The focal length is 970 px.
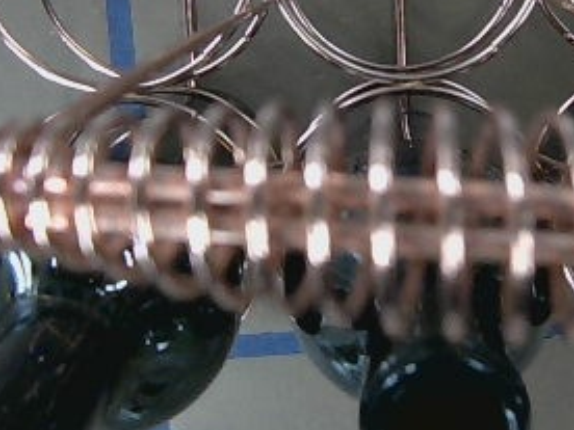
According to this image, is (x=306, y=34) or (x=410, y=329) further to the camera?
(x=306, y=34)

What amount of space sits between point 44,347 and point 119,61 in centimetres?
23.0

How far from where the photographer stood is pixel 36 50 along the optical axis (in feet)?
1.355

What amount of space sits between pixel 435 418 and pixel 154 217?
0.283ft

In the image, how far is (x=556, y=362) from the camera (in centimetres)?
41.5

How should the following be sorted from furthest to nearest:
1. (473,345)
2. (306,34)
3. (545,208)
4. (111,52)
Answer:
(111,52)
(306,34)
(473,345)
(545,208)

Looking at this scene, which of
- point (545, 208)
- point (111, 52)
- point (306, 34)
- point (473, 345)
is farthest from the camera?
point (111, 52)

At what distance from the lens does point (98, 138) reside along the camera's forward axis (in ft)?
0.307

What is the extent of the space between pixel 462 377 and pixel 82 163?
0.283 ft

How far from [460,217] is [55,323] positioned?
150mm

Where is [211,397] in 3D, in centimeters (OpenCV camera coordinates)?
(-3.2, 7.8, 43.3)

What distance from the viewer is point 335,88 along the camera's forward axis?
0.404 m

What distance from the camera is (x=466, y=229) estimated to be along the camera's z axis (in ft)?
0.264

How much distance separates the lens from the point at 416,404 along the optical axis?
6.20 inches

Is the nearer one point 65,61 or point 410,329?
point 410,329

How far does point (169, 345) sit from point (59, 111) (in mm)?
201

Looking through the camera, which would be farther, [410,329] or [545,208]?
[410,329]

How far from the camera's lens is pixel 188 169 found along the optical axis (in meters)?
0.088

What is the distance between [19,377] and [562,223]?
135 mm

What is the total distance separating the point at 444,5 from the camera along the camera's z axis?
39.3 centimetres

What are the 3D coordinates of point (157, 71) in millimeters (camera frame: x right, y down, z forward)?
(-51, -56, 382)

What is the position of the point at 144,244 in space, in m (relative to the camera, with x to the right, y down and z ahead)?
(-0.012, 0.002, 0.085)

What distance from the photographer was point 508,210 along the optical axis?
3.09 inches
